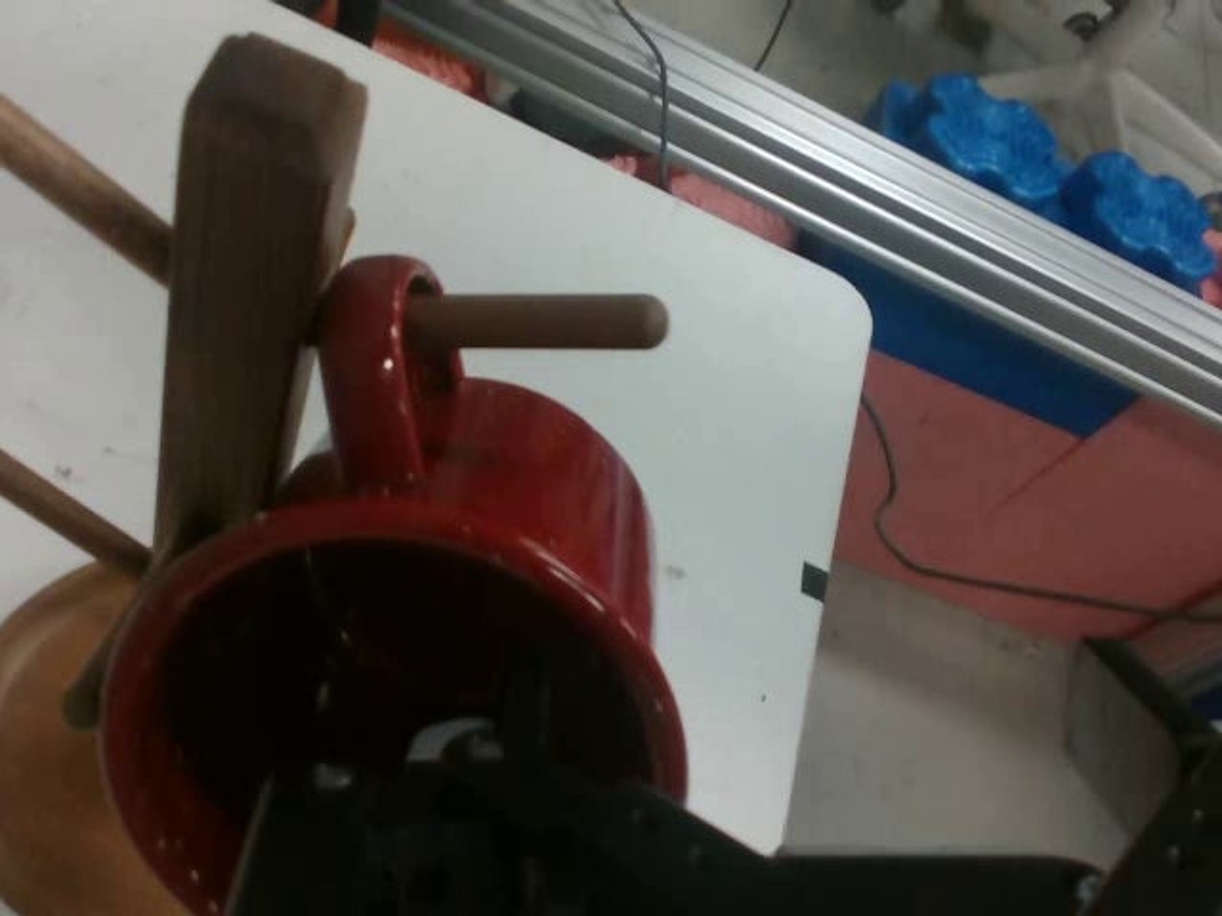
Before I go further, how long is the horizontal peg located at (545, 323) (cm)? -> I'd put the horizontal peg located at (545, 323) at 4.6 cm.
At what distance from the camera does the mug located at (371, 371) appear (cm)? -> It's 19.5 cm away.
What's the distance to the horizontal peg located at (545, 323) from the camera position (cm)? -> 19.3 cm from the camera.
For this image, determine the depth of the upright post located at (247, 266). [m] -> Depth: 0.188 m.
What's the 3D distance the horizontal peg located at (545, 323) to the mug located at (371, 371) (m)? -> Just about 0.031 m.
